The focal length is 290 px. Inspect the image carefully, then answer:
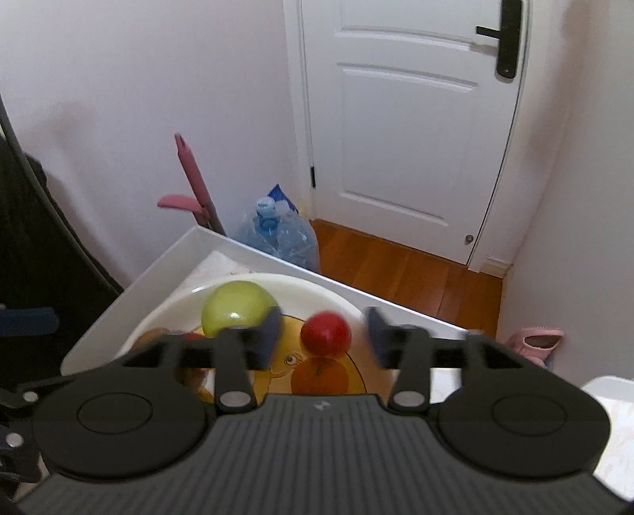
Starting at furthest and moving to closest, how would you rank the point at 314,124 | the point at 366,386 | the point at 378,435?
the point at 314,124 > the point at 366,386 > the point at 378,435

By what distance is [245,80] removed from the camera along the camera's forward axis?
2.690 ft

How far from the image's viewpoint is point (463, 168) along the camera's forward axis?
3.071 ft

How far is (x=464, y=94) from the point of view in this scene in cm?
76.4

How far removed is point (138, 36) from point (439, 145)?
3.165 feet

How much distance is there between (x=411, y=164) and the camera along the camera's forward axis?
1038mm

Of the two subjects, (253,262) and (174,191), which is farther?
(174,191)

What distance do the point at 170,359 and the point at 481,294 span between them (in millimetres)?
1280

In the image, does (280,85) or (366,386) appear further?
(280,85)

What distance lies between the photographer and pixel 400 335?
3.93 inches

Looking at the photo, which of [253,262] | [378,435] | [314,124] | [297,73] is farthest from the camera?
[314,124]

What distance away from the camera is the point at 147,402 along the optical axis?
5.0 centimetres

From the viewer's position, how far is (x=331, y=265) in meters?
1.280

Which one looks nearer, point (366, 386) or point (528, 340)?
point (366, 386)

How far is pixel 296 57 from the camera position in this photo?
930 mm

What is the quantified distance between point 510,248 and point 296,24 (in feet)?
3.945

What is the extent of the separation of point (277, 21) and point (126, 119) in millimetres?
646

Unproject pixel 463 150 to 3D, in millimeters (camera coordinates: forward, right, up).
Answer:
(893, 484, 329)

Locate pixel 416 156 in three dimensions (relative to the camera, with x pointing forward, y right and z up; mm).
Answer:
(1001, 342, 328)

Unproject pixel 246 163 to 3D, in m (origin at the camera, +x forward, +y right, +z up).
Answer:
(0.984, -0.264, 0.290)

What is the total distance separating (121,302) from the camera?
201 mm

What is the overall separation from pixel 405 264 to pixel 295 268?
1110 millimetres

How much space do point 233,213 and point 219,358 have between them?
0.985m
